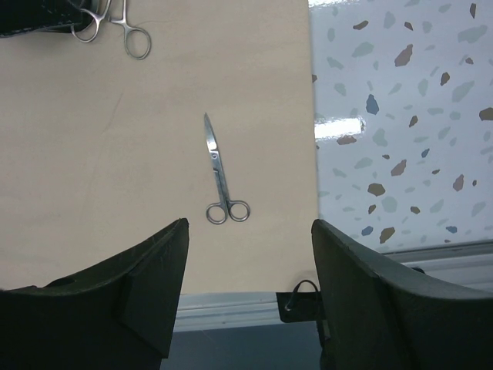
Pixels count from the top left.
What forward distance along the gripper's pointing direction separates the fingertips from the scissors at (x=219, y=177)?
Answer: 15.7 cm.
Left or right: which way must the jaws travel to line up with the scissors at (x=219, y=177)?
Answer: Left.
